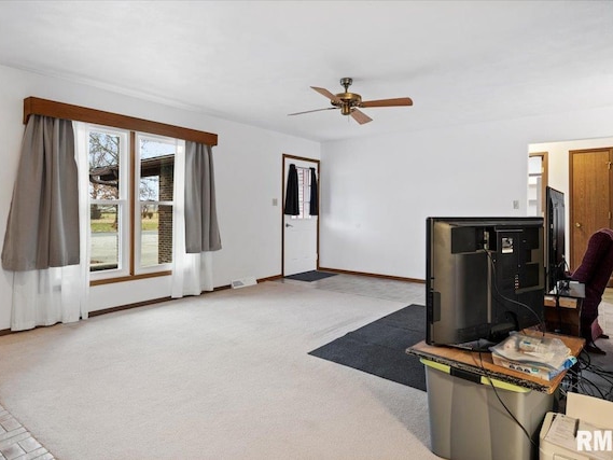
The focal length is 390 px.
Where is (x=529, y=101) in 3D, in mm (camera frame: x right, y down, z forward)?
(2650, -1523, 4483)

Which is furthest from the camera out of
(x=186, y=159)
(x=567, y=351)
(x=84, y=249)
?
(x=186, y=159)

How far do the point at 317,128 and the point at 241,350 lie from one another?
4.00 meters

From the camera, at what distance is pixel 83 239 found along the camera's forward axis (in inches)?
161

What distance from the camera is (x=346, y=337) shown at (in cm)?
349

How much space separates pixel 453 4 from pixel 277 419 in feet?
8.98

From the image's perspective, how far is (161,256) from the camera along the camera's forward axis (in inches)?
197

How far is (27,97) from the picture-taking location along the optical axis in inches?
147

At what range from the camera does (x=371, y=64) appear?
343cm

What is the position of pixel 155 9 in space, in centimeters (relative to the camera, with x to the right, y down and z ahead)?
(-99, -146, 258)

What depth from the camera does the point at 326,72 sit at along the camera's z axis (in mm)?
3651

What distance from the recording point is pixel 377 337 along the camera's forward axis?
3.49 m

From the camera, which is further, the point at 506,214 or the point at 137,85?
the point at 506,214

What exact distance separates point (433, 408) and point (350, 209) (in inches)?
212

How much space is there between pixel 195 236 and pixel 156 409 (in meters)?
2.96

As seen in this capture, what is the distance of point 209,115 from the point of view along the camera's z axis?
536 centimetres

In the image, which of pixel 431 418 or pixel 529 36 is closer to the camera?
pixel 431 418

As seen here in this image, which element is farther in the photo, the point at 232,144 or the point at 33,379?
the point at 232,144

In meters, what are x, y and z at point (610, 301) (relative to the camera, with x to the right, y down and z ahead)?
(3.98, 0.93, 4.90)

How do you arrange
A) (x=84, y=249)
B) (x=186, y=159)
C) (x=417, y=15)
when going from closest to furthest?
(x=417, y=15), (x=84, y=249), (x=186, y=159)

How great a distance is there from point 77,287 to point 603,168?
739cm

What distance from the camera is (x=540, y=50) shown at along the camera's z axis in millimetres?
3073

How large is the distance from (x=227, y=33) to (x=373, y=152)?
163 inches
